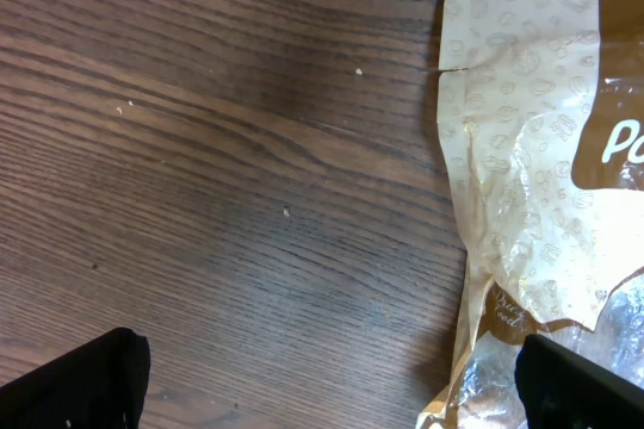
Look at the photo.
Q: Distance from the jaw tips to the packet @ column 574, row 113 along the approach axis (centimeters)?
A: About 4.4 centimeters, forward only.
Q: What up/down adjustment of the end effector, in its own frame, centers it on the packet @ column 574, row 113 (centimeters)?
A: Shift 4.9 centimeters up.
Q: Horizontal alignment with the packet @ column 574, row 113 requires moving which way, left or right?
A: Right, that's it.
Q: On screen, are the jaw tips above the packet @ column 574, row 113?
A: No.
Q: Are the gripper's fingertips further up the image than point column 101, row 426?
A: Yes.
